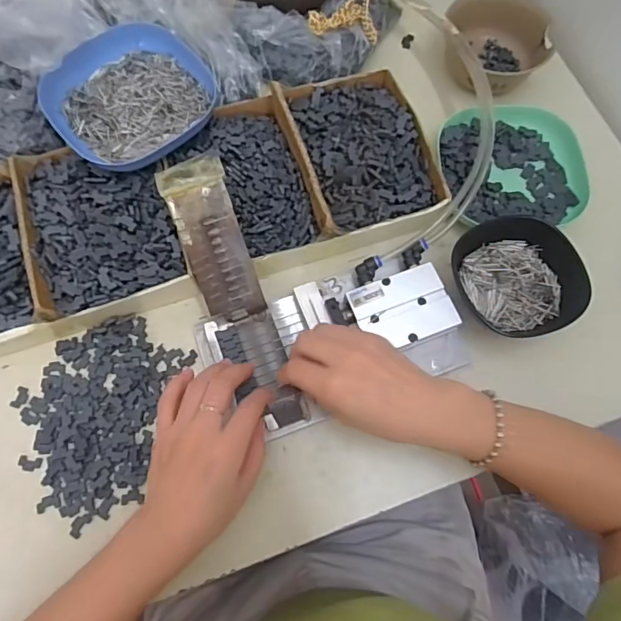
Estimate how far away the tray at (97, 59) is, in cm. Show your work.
Edge pixels: (64, 142), (195, 52)
Physical span: about 15.0 cm
Apparent span = sqrt((195 - 64)^2 + (142 - 52)^2) = 159 px
Focal length: about 480 px
Depth = focal length * physical span / apparent span = 480 * 15.0 / 159 = 45.3 cm
